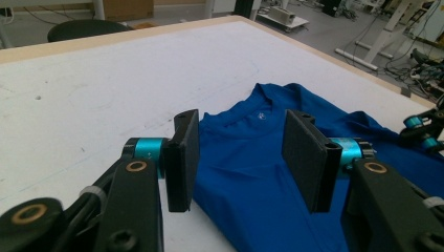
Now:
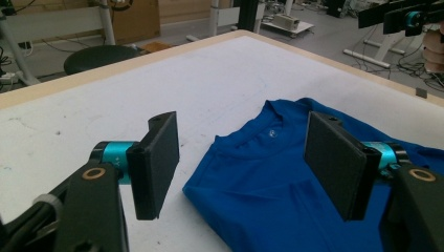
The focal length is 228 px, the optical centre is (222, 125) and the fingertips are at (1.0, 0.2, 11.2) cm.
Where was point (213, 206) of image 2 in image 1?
[198, 178]
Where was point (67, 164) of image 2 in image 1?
[47, 130]
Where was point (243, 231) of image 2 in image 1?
[226, 204]
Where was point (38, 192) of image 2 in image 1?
[14, 155]
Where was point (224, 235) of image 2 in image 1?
[206, 206]
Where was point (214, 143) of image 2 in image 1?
[202, 120]
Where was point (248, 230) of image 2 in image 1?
[231, 203]
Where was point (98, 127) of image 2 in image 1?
[83, 96]
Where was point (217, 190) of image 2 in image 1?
[203, 165]
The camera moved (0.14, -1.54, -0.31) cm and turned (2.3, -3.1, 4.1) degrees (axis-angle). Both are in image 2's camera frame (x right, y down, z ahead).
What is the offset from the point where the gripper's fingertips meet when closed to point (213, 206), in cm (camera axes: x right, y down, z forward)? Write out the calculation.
In image 1: (198, 178)
Lens distortion: small
Corrected for the turn = (198, 178) rotated by (-2.3, 3.1, -4.1) degrees = (214, 189)
Disparity in y = 189 - 206 = -17 px
Pixels from centre = 189 - 125 = 64 px
Depth = (focal length × move down - pixels from centre × move ahead) / disparity = (228 × (-1.54) - 64 × (-0.31)) / (-17) = (-351.12 - (-19.84)) / (-17) = -331.28 / (-17) = 19.5 cm
Right of the camera = (x - centre x) × depth / focal length = (213 - 222) × 19.5 / 228 = -0.8 cm
Down from the camera = (y - centre y) × depth / focal length = (206 - 125) × 19.5 / 228 = 6.9 cm
From the fingertips = (right, down, depth) - fingertips = (-0.8, 6.9, 19.5) - (1.0, 0.2, 11.2) = (-1.8, 6.7, 8.3) cm
Would the fingertips close on that exact spot? no
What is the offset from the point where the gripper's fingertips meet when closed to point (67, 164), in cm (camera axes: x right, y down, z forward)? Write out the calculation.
In image 1: (47, 130)
Lens distortion: small
Corrected for the turn = (47, 130) rotated by (-2.3, 3.1, -4.1) degrees = (66, 150)
Disparity in y = 150 - 164 = -14 px
Pixels from centre = 150 - 125 = 25 px
Depth = (focal length × move down - pixels from centre × move ahead) / disparity = (228 × (-1.54) - 25 × (-0.31)) / (-14) = (-351.12 - (-7.75)) / (-14) = -343.37 / (-14) = 24.5 cm
Right of the camera = (x - centre x) × depth / focal length = (67 - 222) × 24.5 / 228 = -16.7 cm
Down from the camera = (y - centre y) × depth / focal length = (164 - 125) × 24.5 / 228 = 4.2 cm
From the fingertips = (right, down, depth) - fingertips = (-16.7, 4.2, 24.5) - (1.0, 0.2, 11.2) = (-17.7, 4.0, 13.3) cm
Would the fingertips close on that exact spot? no
